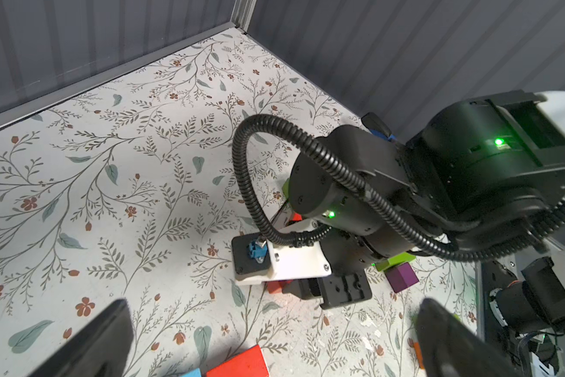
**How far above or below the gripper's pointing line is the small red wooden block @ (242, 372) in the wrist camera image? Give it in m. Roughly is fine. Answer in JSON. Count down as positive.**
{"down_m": 0.23}

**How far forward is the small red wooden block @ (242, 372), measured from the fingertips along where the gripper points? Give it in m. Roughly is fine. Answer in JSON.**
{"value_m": 0.10}

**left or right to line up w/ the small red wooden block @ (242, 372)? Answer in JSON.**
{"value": "left"}

